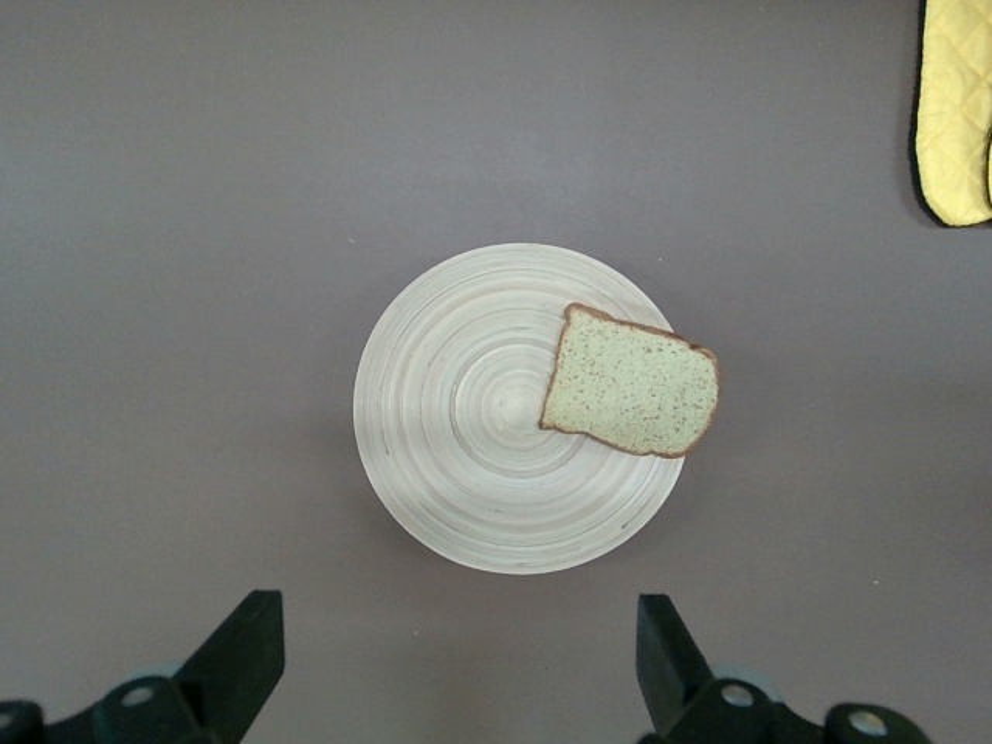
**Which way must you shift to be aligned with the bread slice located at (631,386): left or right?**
Right.

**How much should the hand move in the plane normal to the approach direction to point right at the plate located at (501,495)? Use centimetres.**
Right 1.0 cm and down 8.2 cm.

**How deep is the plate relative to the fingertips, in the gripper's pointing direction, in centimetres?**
39.5 cm.

